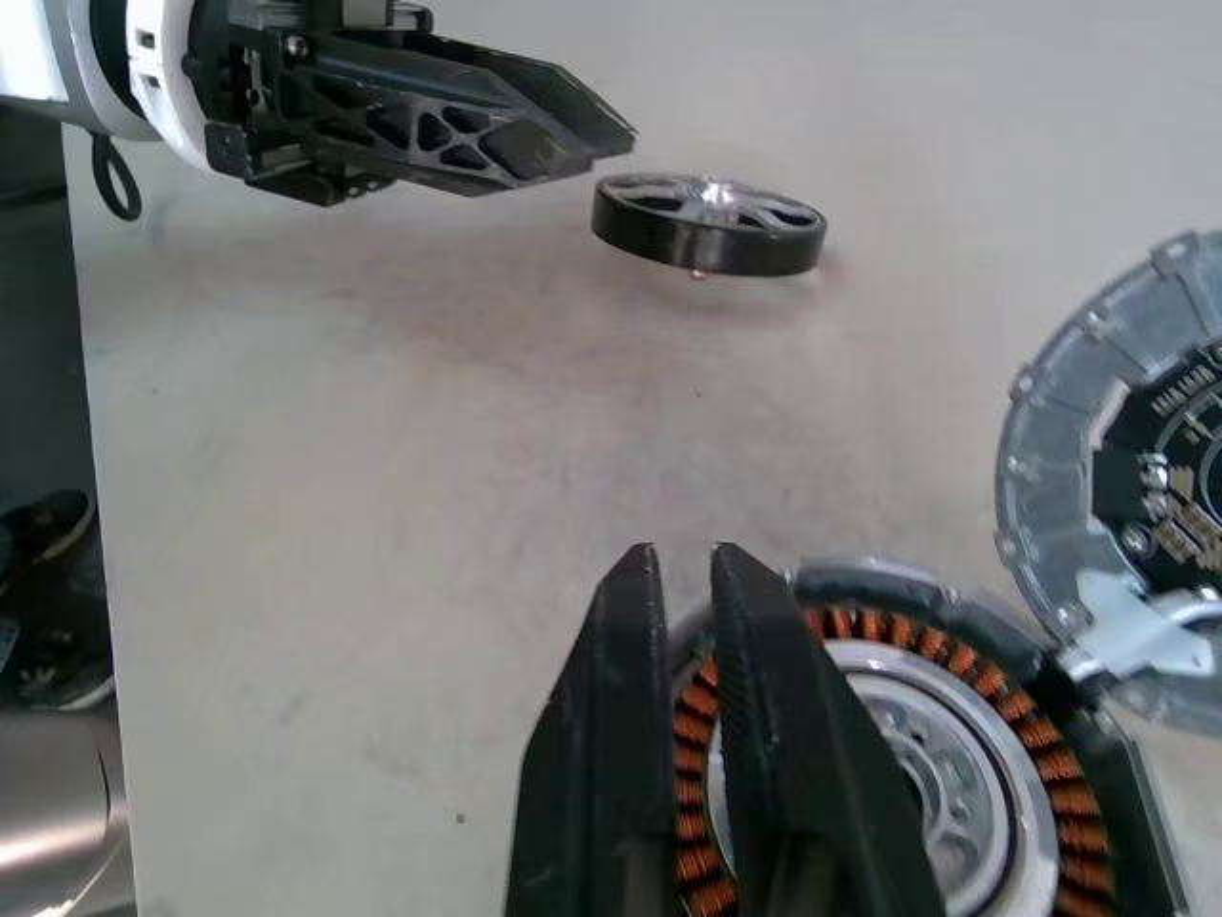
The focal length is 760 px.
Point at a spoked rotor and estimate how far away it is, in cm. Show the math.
Location: (707, 224)
Edges: (593, 212), (822, 241)
Apparent size = sqrt((822 - 593)**2 + (241 - 212)**2) = 231 px
True size ~ 7.5 cm
Distance from the camera = focal length * true size / apparent size = 760 * 7.5 / 231 = 24.7 cm
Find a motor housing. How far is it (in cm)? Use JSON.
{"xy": [917, 747], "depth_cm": 12.9}
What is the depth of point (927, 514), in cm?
18.9
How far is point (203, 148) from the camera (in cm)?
18.8
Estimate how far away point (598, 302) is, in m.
0.26
